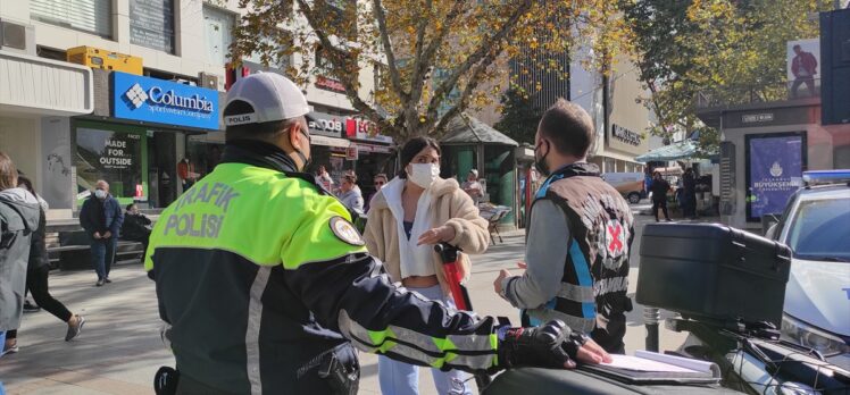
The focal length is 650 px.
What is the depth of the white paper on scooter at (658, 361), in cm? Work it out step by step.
Endpoints: (611, 359), (715, 364)
Physical size ≈ 27.2 cm
Size in the image = √((715 - 611)² + (364 - 359)²) = 104 px
Distance from the camera = focal length · physical size / size in the image = 650 · 27.2 / 104 = 170.0 cm
